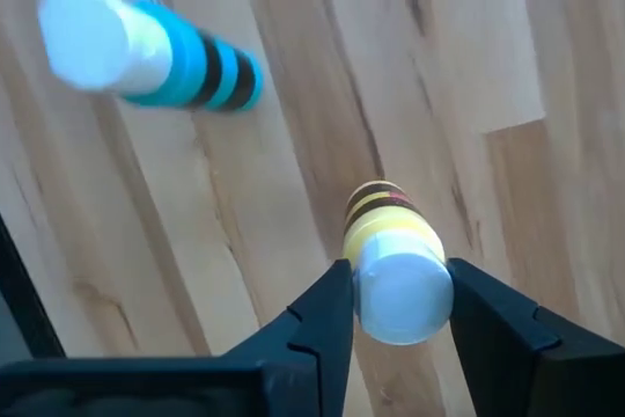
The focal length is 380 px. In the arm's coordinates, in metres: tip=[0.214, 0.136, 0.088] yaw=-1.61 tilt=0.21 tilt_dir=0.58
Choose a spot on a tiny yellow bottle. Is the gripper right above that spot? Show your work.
Tiny yellow bottle: at (390, 261)
Going straight down, the gripper lands at: (405, 271)
Offset right in the picture ≈ -0.003 m
Offset up in the picture ≈ 0.008 m
Picture right, in the arm's axes = (cos(yaw), sin(yaw)) = (cos(-1.61), sin(-1.61)) = (-0.039, -0.999)
Picture up, in the arm's axes = (-sin(yaw), cos(yaw)) = (0.999, -0.039)
Move = offset right · picture right + offset up · picture up = -0.003 · (-0.039, -0.999) + 0.008 · (0.999, -0.039) = (0.008, 0.003) m
Target = tip + move = (0.214, 0.136) + (0.008, 0.003) = (0.222, 0.139) m
Distance to move = √(0.008² + 0.003²) = 0.009 m
Lined up (within 0.02 m)? 0.009 < 0.02, so yes
